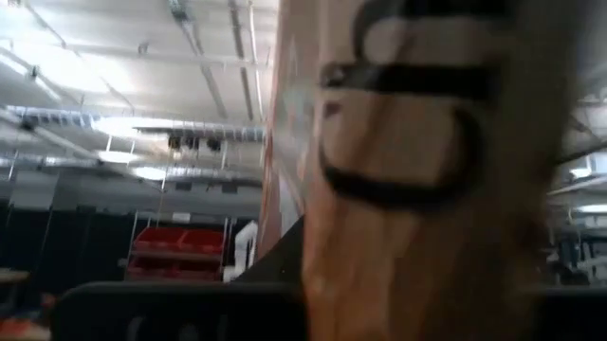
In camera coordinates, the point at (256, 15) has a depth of 2.85 meters.
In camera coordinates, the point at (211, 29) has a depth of 3.02 meters.
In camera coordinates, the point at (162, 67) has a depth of 3.51 meters.
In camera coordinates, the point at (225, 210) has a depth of 4.82 meters.
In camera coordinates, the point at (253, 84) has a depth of 3.73 meters.
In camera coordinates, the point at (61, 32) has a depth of 3.13 meters.
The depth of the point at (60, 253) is 3.96 meters.
